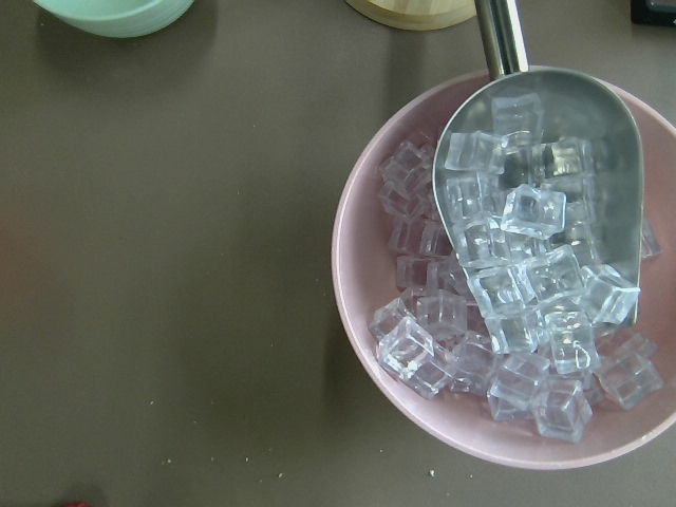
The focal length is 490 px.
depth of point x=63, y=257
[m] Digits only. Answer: 0.344
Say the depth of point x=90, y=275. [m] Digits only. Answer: 0.342
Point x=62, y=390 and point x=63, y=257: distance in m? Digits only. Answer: 0.091
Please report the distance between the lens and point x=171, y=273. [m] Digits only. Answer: 0.342
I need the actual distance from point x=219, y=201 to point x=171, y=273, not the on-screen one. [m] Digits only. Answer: 0.060
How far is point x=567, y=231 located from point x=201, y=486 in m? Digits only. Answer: 0.275
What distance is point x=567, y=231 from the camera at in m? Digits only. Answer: 0.253
